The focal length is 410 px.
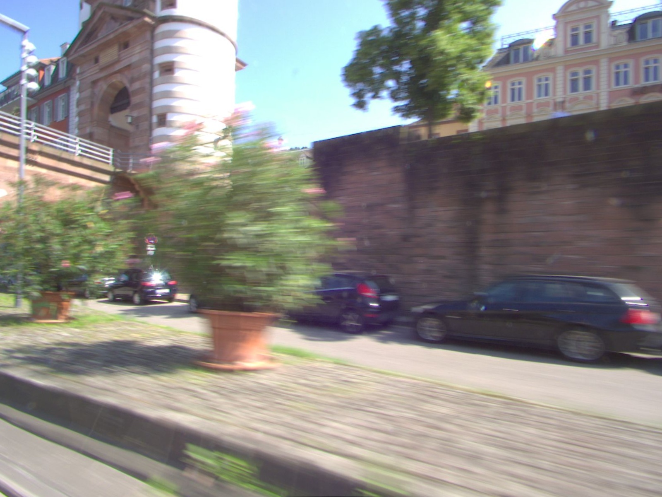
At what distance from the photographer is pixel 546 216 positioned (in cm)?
1005

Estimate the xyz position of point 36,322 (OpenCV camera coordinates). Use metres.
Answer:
(-5.39, 1.29, 7.42)

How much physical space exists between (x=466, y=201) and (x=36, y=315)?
403 inches

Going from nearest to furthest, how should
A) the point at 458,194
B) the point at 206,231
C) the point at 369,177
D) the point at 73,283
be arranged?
the point at 206,231 < the point at 73,283 < the point at 458,194 < the point at 369,177

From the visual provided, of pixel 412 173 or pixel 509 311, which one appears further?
pixel 412 173

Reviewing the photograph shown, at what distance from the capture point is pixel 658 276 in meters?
8.77

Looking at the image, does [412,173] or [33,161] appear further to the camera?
[33,161]

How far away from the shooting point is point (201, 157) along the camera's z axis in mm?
4532

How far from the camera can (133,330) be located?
23.6ft

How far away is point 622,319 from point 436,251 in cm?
554

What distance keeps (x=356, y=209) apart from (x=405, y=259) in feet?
7.67

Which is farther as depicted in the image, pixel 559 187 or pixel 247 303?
pixel 559 187

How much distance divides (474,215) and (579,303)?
180 inches

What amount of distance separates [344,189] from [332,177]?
677mm

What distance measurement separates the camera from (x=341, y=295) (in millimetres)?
10124

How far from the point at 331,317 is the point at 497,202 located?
5235mm

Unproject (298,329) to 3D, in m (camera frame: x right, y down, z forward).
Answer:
(-0.84, 2.03, 10.56)

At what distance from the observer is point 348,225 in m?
13.4

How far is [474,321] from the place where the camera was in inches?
309

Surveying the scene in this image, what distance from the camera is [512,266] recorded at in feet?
34.3

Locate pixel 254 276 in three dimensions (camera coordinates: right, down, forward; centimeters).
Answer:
(-73, 25, 390)

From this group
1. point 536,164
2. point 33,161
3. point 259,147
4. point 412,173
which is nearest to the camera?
point 259,147

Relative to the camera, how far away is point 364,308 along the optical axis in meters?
9.62
